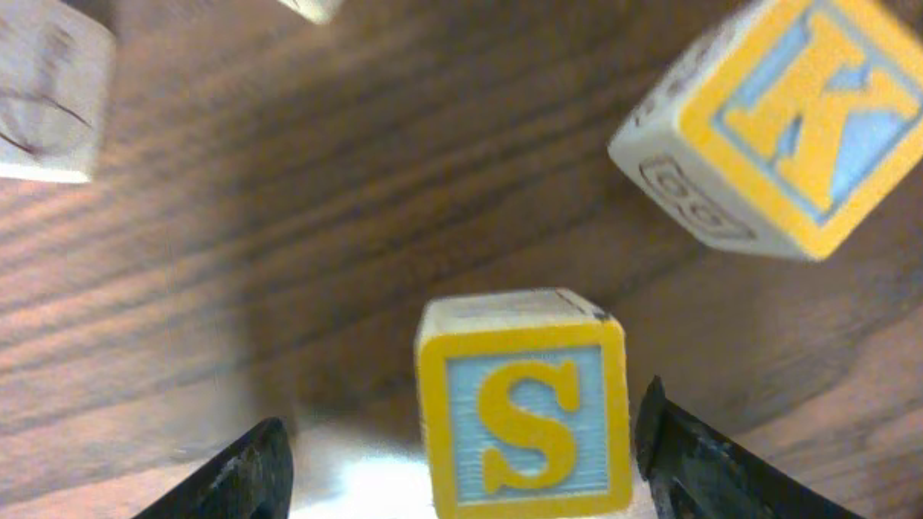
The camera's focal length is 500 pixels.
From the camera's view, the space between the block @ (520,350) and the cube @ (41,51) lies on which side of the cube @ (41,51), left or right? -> right
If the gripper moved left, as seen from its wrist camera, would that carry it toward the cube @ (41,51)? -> yes
